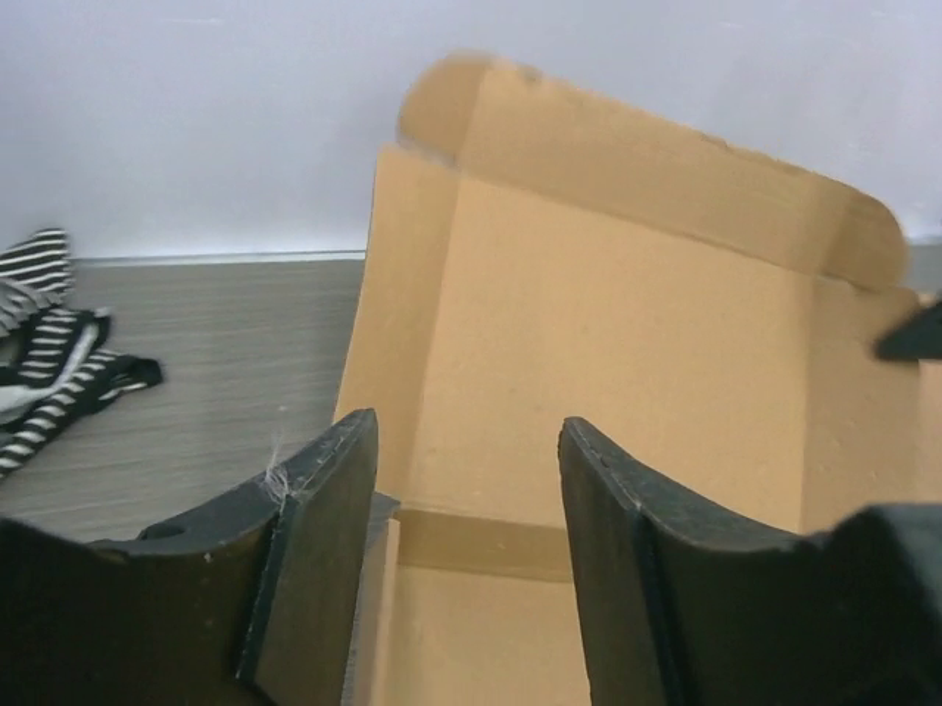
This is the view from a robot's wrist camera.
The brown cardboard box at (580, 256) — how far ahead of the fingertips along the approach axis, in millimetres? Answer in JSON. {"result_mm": 170}
